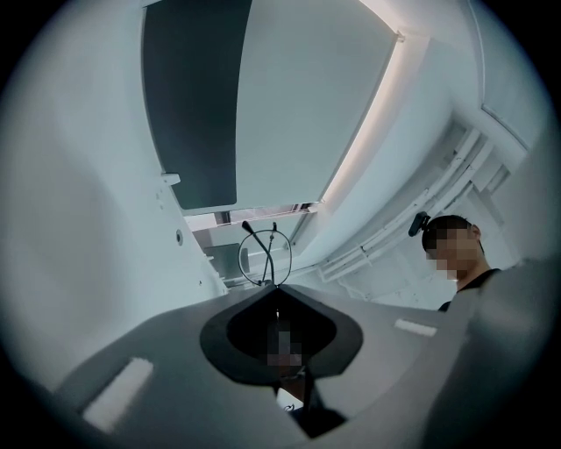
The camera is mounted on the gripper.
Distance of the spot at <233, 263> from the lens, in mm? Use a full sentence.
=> In camera coordinates, the spot at <233, 263> has a depth of 1000 mm.
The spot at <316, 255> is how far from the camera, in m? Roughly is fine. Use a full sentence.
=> Measured from the camera, the spot at <316, 255> is 1.90 m away.
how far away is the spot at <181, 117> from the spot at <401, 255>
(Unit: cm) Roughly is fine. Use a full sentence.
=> Measured point to point, the spot at <401, 255> and the spot at <181, 117> are 221 cm apart.
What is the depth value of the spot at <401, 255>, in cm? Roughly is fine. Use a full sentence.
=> From the viewpoint of this photo, the spot at <401, 255> is 132 cm away.
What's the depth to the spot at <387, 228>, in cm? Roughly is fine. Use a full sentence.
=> The camera sees the spot at <387, 228> at a depth of 125 cm.
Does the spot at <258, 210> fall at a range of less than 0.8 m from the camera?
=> No
